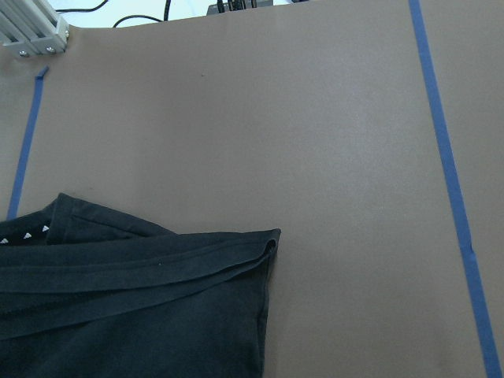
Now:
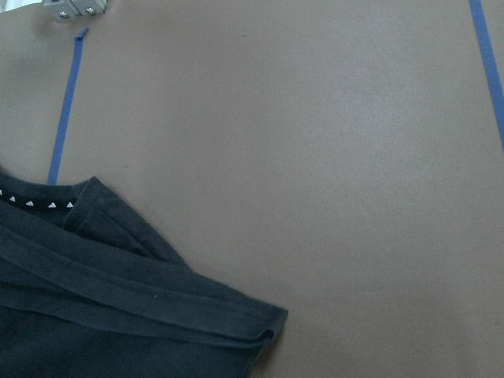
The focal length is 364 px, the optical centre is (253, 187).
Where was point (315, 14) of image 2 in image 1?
[270, 54]
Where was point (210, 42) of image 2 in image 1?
[169, 82]
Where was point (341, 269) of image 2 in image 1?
[293, 312]
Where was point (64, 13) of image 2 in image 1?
[24, 53]
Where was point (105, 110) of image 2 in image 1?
[64, 151]
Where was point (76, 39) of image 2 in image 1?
[37, 78]
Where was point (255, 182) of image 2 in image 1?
[211, 223]
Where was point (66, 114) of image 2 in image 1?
[25, 155]
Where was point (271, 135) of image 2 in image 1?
[227, 175]
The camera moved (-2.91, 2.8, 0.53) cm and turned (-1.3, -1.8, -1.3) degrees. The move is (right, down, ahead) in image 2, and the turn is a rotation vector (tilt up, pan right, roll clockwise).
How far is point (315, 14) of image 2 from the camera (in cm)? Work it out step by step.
Same point in image 1: (270, 54)
Lens distortion: small
Corrected for the turn = (270, 54) rotated by (1.3, 1.8, 1.3) degrees = (285, 45)
Disparity in y = 45 - 14 = 31 px
Pixels from centre = 45 - 187 = -142 px
Depth = (focal length * move down - pixels from centre * move ahead) / disparity = (364 * 2.8 - (-142) * 0.53) / 31 = (1019.2 - (-75.26)) / 31 = 1094.46 / 31 = 35.3 cm
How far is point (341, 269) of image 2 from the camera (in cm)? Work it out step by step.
Same point in image 1: (293, 312)
Lens distortion: small
Corrected for the turn = (293, 312) rotated by (1.3, 1.8, 1.3) degrees = (302, 304)
Disparity in x = 302 - 341 = -39 px
Pixels from centre = 302 - 253 = 49 px
Depth = (focal length * move right - pixels from centre * move ahead) / disparity = (364 * (-2.91) - 49 * 0.53) / (-39) = (-1059.24 - 25.97) / (-39) = -1085.21 / (-39) = 27.8 cm
